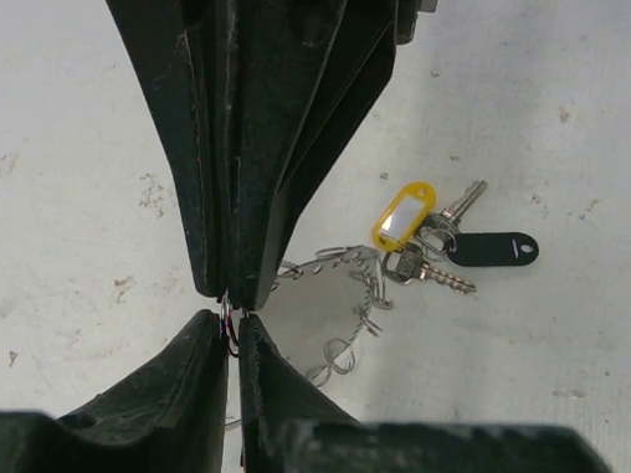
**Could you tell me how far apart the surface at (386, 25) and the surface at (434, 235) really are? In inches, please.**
8.4 inches

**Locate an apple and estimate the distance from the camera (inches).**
I don't see the apple anywhere in the frame.

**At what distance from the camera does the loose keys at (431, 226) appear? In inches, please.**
12.9 inches

